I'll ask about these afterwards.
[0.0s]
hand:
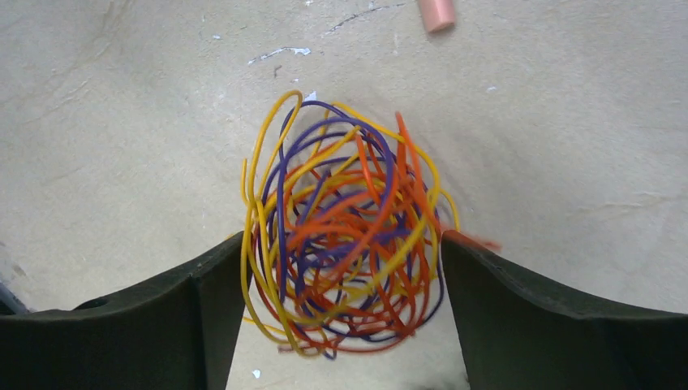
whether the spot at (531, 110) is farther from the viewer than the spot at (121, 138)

no

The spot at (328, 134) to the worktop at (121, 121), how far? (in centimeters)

11.2 cm

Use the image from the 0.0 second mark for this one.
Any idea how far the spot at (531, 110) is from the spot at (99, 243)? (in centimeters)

24.3 cm

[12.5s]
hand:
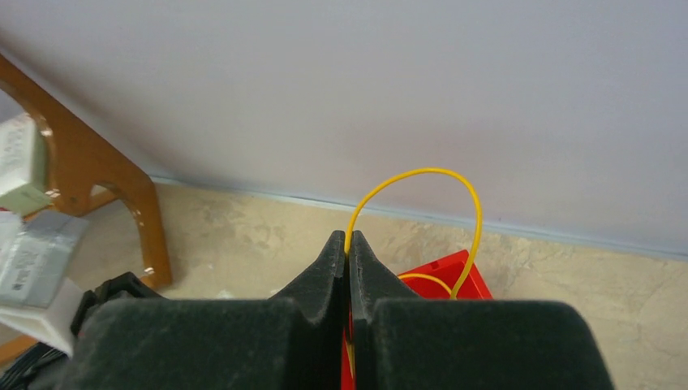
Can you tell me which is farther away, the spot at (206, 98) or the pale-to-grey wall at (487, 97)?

the spot at (206, 98)

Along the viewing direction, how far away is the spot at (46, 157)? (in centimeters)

34.7 cm

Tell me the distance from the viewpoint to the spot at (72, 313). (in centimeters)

20.2 cm

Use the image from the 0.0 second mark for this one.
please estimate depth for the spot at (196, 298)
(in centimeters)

9.4 cm

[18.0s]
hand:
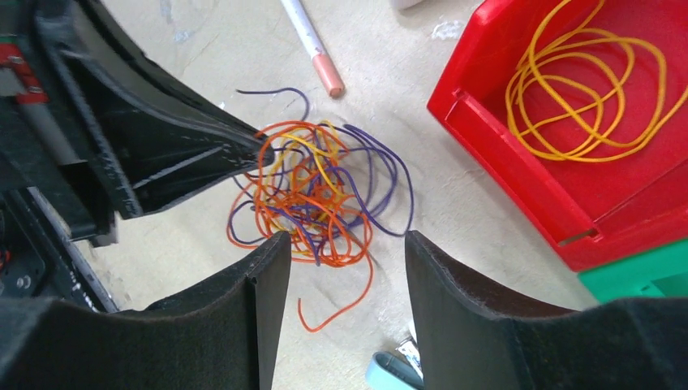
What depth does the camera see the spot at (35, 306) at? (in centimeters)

3.4 cm

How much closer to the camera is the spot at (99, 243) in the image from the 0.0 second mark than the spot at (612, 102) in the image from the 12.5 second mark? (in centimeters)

3.3 cm

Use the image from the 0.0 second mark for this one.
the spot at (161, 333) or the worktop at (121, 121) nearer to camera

the spot at (161, 333)

